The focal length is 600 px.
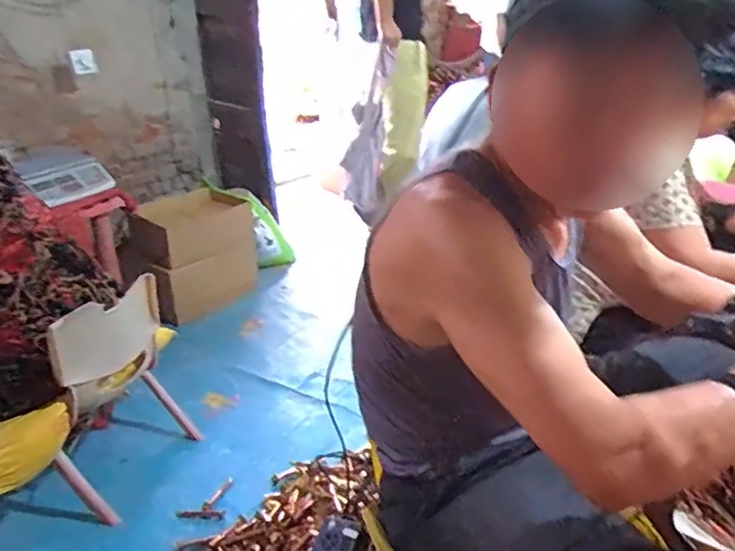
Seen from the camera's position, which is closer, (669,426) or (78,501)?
(669,426)

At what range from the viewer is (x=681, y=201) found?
1291 millimetres

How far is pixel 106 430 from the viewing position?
64.43 inches

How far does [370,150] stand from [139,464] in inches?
58.41

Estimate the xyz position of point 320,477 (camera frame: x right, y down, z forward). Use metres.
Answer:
(-0.107, 0.461, 1.359)

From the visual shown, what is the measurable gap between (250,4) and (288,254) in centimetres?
111.2

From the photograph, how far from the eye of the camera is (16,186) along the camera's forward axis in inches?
49.82

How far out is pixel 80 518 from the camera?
1.394m

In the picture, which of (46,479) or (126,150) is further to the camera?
(126,150)

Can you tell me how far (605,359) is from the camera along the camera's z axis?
1038 millimetres

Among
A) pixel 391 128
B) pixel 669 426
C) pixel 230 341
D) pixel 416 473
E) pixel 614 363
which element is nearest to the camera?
pixel 669 426

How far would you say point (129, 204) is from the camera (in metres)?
2.099

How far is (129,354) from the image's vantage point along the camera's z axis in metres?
1.361

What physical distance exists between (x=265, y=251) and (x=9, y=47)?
113.7 centimetres

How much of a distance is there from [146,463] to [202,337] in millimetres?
516

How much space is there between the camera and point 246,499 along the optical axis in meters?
1.427

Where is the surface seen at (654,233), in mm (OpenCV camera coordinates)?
(637, -93, 1327)

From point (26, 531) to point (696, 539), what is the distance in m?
1.463

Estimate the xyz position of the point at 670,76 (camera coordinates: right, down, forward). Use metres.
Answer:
(0.272, -0.179, 0.537)

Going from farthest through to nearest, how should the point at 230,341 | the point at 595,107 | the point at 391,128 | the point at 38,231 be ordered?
the point at 391,128 > the point at 230,341 > the point at 38,231 > the point at 595,107

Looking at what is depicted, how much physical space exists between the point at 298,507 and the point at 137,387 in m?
0.867

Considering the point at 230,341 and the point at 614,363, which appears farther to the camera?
the point at 230,341

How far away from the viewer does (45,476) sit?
1.456m
